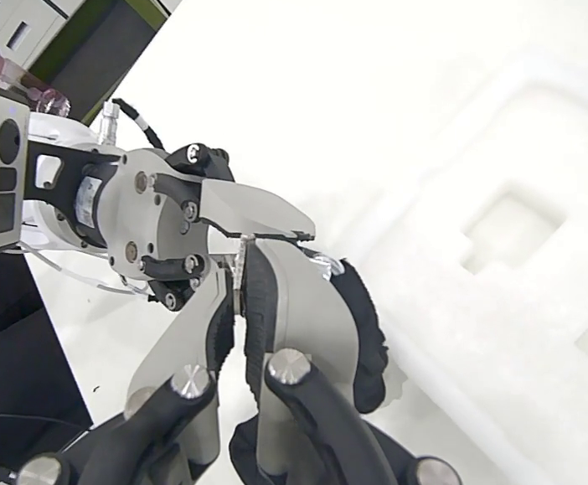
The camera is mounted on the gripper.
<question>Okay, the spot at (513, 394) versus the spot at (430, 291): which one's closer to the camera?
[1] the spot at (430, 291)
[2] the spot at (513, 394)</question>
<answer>2</answer>
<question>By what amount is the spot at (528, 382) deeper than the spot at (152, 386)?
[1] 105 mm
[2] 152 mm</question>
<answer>2</answer>
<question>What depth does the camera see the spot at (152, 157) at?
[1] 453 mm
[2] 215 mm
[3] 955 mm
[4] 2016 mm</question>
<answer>2</answer>
